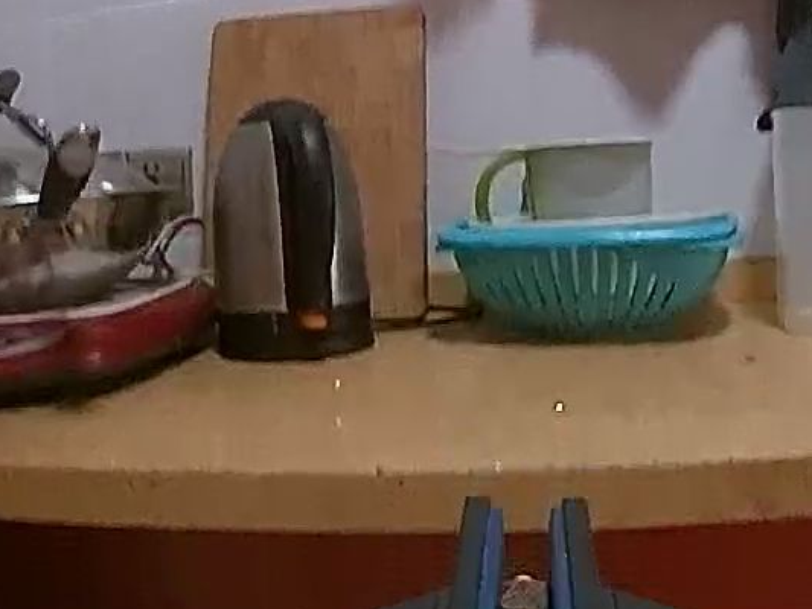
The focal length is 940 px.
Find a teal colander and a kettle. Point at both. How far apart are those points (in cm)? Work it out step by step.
Teal colander: pixel (556, 280), depth ≈ 81.5 cm
Kettle: pixel (285, 191), depth ≈ 77.9 cm
Gap across the image ≈ 24.3 cm
Depth gap = 81.5 - 77.9 = 3.6 cm
Total distance = √(gap across the image² + depth gap²) = √(24.3² + 3.6²) = 24.6 cm
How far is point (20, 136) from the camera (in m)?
0.703
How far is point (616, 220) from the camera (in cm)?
81.3
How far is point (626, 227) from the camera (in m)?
0.786
